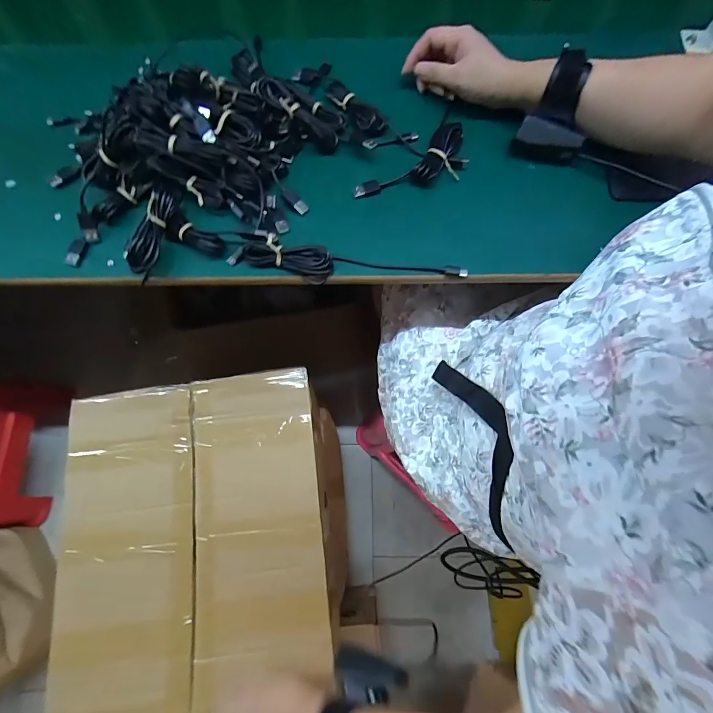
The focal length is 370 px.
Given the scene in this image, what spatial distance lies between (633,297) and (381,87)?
1.304 ft

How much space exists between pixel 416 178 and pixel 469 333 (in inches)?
7.62

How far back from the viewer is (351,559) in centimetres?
96.6

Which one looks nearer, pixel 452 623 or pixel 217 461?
pixel 217 461

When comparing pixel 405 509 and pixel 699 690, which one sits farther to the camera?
pixel 405 509

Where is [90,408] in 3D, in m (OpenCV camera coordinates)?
(-0.430, 0.084, 0.590)

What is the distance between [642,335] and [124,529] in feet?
2.21

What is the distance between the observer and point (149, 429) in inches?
23.48

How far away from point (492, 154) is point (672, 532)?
40.9 centimetres

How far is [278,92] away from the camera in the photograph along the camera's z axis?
40.1 cm

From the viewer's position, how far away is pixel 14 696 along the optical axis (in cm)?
87.2

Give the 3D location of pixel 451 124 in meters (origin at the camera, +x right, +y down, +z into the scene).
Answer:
(0.109, -0.264, 0.417)

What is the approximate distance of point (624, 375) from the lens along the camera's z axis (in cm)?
17.4

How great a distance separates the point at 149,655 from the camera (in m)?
0.52

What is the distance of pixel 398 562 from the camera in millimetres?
962

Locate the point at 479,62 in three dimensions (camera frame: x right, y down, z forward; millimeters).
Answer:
(129, -308, 383)

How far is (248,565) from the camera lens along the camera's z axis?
0.54 meters

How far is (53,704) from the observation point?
486 millimetres

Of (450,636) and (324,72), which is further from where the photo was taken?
(450,636)

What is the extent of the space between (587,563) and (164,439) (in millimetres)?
600

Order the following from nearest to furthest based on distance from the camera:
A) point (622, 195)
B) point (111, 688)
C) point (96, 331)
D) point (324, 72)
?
1. point (622, 195)
2. point (324, 72)
3. point (111, 688)
4. point (96, 331)

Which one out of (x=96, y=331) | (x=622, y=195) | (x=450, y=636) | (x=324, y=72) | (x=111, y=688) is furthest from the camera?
(x=96, y=331)

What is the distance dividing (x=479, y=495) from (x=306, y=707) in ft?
0.87
